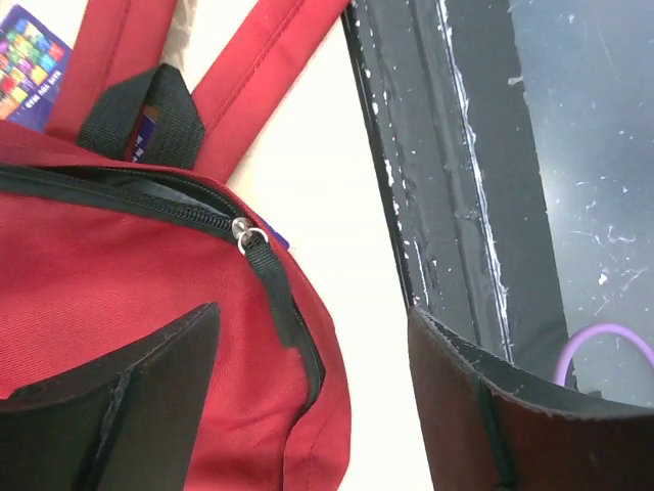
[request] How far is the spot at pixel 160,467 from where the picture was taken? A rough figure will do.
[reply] Roughly 10 centimeters from the viewpoint.
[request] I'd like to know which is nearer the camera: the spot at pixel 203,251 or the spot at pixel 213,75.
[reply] That's the spot at pixel 203,251.
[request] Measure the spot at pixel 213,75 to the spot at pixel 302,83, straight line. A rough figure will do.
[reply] It's about 6 centimeters.
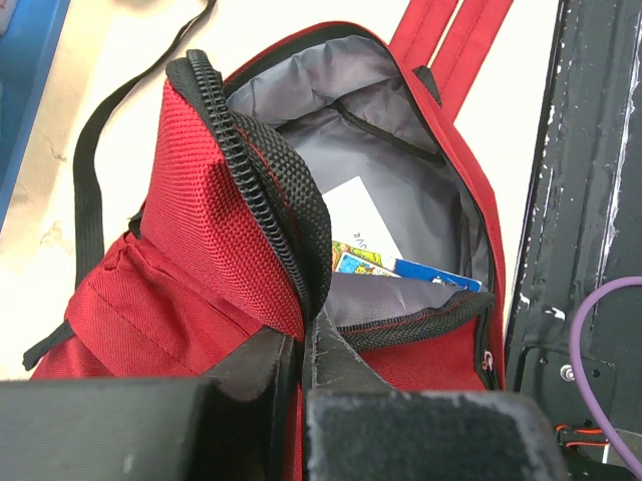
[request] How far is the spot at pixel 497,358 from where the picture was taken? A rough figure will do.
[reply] Roughly 25 centimeters from the viewpoint.
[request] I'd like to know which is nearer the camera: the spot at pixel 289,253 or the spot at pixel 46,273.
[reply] That's the spot at pixel 289,253.
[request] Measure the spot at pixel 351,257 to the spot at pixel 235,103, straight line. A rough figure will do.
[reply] It's about 17 centimeters.
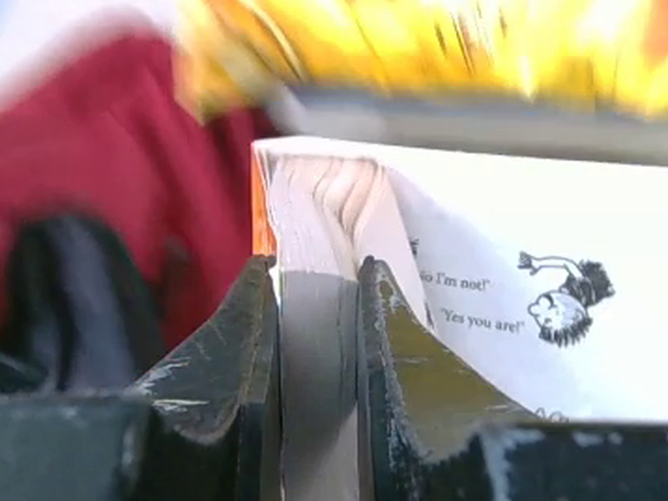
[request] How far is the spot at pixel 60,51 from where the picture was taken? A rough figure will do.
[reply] Roughly 51 centimeters from the viewpoint.
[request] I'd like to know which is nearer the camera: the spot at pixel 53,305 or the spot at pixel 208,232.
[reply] That's the spot at pixel 53,305.
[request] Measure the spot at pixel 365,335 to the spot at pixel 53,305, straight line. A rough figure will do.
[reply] It's about 28 centimeters.
